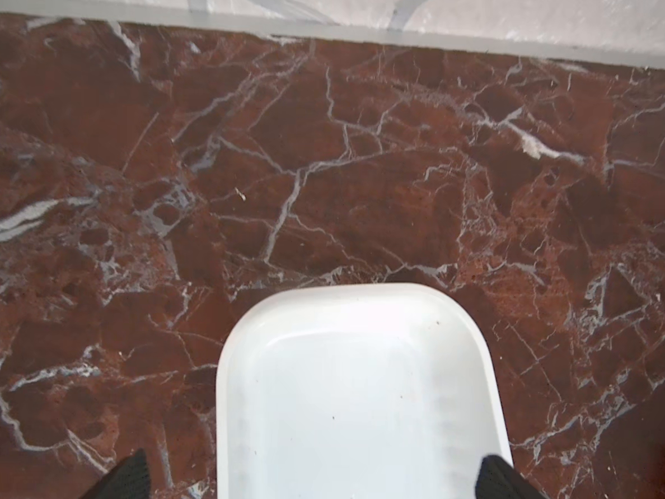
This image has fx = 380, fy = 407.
lateral gap from the gripper to the shallow white plastic tray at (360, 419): 0.04 metres to the right
remaining gripper advance to the shallow white plastic tray: 0.13 metres
